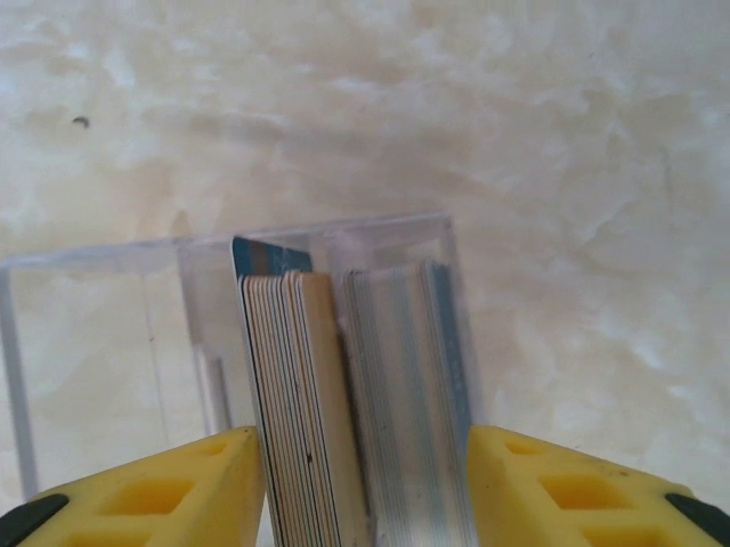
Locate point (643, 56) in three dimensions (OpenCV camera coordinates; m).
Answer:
(0.118, -0.094, 0.188)

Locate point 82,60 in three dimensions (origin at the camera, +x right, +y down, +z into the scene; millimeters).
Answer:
(-96, -74, 151)

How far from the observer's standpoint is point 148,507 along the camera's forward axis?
0.235 ft

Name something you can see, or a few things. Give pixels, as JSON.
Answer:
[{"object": "thin plastic credit cards", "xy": [342, 386]}]

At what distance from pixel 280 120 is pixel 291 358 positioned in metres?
0.102

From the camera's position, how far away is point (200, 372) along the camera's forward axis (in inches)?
5.94

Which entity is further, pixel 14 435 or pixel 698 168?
pixel 698 168

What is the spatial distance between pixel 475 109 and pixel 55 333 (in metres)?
0.168

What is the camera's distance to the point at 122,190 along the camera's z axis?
0.493 ft

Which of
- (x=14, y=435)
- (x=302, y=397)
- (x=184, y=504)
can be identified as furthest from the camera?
(x=14, y=435)

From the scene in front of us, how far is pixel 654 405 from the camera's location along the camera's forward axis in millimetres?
177

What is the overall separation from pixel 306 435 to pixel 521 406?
0.351ft

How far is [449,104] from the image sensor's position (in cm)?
17.2

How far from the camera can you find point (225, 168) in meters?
0.156

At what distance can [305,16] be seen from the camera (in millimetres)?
165

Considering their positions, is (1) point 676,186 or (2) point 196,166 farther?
(1) point 676,186

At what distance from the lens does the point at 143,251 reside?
0.493 ft

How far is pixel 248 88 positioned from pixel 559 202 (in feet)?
0.412
